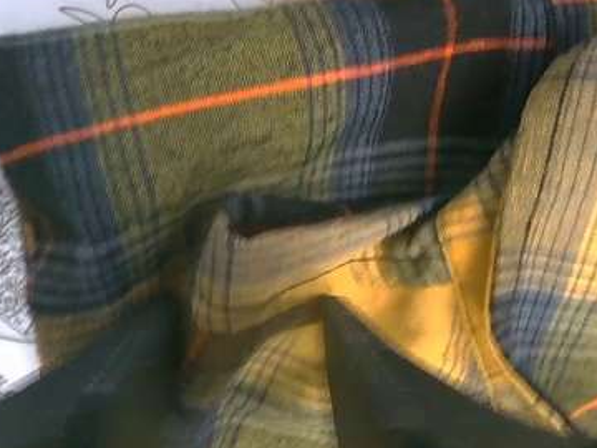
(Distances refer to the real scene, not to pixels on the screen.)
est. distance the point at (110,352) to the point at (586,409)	4.8 inches
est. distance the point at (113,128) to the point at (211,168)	0.8 inches
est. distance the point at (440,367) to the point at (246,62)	3.4 inches
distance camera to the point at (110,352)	4.0 inches
